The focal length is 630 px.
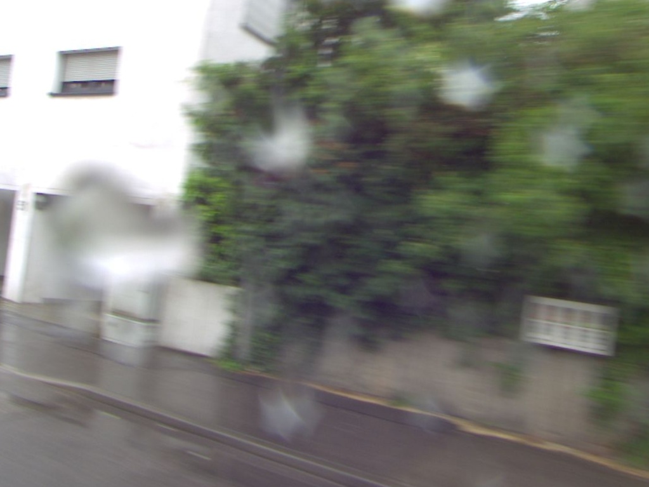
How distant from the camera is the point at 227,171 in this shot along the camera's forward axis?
7550mm

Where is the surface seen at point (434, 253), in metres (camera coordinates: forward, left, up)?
(6.06, -1.06, -0.10)

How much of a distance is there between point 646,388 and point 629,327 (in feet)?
1.86

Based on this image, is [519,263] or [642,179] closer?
[642,179]

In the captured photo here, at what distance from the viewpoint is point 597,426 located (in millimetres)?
6017

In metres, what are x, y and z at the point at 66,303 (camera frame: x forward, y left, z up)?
(13.28, 5.50, -1.23)

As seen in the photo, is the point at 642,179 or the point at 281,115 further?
the point at 281,115

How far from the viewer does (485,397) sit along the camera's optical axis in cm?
658

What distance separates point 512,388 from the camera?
21.0 feet

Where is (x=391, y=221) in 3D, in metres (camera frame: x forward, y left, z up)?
(6.72, -0.71, 0.23)

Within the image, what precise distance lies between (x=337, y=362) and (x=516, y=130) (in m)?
3.60

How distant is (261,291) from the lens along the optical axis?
24.9ft

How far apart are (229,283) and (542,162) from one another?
5031mm

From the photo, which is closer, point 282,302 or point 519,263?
point 519,263

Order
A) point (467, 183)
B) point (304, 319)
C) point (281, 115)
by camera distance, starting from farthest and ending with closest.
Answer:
1. point (281, 115)
2. point (304, 319)
3. point (467, 183)

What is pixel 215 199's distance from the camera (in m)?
10.1

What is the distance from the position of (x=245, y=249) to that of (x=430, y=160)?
2.37m

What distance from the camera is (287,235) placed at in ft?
23.2

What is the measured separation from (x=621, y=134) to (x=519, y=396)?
9.53 ft

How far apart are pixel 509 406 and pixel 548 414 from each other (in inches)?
15.2

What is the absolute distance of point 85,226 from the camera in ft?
44.4

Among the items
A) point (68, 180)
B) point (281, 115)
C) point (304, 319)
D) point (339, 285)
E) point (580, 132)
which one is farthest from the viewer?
point (68, 180)

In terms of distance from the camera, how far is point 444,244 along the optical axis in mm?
6115
